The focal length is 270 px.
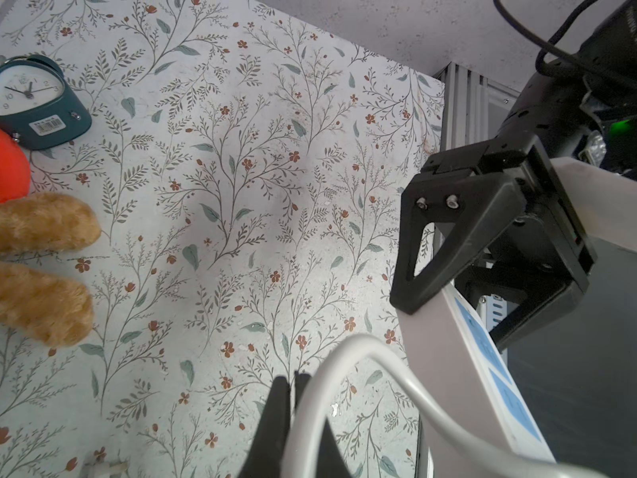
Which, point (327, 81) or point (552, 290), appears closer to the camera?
point (552, 290)

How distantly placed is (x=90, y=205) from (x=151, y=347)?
0.18 meters

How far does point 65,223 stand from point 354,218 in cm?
35.8

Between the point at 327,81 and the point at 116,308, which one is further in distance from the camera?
the point at 327,81

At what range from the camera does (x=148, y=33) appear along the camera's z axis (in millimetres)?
391

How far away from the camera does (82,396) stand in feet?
0.91

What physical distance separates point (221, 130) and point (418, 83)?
0.38 m

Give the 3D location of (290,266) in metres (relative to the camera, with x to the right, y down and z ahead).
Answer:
(-0.042, 0.036, 0.374)

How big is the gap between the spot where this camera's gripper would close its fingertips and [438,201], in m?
0.13

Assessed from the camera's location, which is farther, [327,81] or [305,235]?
[327,81]

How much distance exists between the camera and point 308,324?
14.30 inches

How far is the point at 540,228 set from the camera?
0.15 meters

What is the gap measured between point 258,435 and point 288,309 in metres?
0.30

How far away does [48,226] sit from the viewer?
25.7 centimetres

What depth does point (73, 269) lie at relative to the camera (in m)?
0.30

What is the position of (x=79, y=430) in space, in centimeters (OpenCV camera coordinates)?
(-25.8, 19.3, 27.1)

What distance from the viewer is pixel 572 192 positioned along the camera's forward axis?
5.83 inches

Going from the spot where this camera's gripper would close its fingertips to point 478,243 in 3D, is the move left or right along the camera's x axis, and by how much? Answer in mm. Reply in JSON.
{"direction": "right", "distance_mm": 87}

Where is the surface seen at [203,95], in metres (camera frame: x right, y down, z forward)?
(-0.176, -0.205, 0.393)

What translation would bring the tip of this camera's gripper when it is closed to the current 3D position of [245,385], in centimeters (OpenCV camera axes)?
(-8.5, 11.9, 23.0)

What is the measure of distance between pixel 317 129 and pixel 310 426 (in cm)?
42.5

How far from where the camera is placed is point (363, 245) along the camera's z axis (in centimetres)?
41.4

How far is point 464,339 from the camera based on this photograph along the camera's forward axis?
0.13 meters

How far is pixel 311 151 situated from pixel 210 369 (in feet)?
1.05

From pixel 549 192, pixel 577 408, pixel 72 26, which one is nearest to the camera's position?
pixel 549 192

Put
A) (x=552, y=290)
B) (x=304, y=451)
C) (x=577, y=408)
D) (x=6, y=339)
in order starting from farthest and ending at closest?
(x=577, y=408), (x=6, y=339), (x=552, y=290), (x=304, y=451)

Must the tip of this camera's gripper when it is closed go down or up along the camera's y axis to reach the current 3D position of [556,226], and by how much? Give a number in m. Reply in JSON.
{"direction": "up", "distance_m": 0.056}
